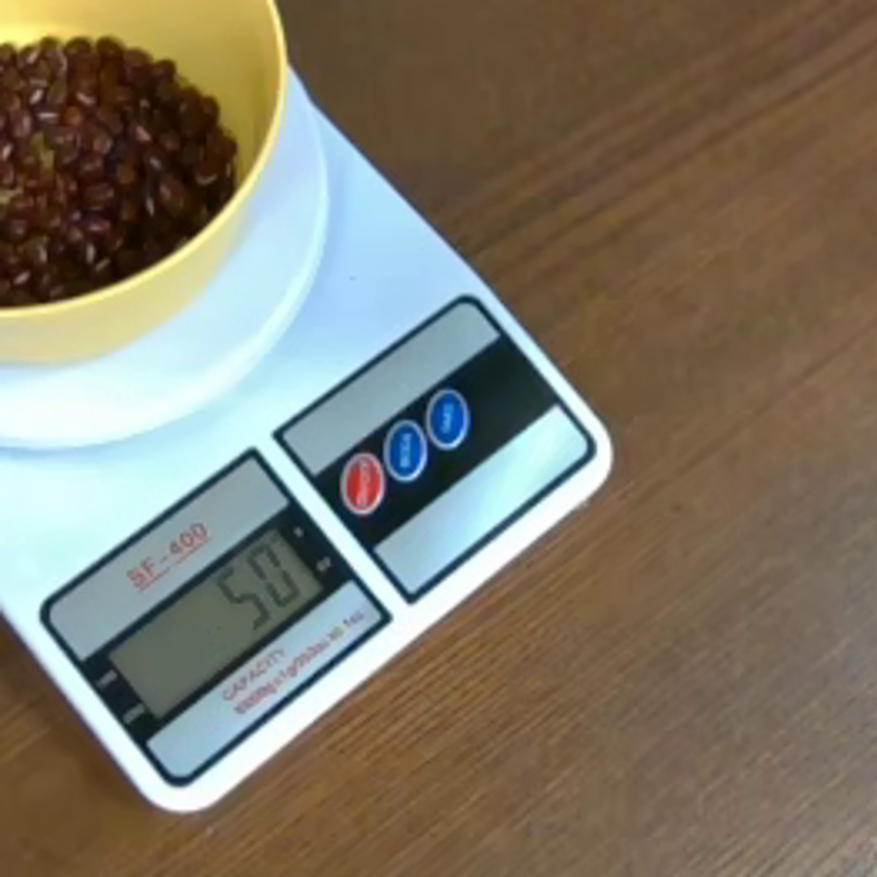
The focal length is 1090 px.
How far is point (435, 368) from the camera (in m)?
0.286
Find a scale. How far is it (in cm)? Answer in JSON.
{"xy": [228, 498], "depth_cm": 27.2}
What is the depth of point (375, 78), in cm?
33.6
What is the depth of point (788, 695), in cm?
28.7
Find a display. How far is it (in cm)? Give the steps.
Position in the image: (258, 588)
Edge pixels: (133, 686), (299, 558)
Size in the image = √((299 − 133)² + (686 − 558)²) = 210 px
Physical size ≈ 5.2 cm
Distance from the camera = focal length × physical size ÷ size in the image = 1090 × 5.2 ÷ 210 = 27.0 cm
